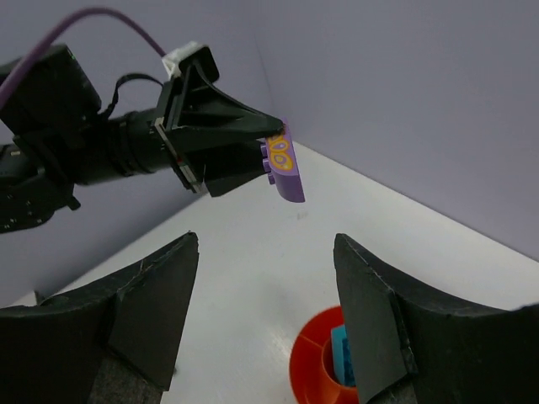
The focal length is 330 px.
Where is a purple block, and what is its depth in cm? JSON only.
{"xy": [281, 156], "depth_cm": 23.5}
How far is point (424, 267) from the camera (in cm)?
54.1
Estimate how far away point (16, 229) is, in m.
0.294
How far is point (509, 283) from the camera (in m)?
0.488
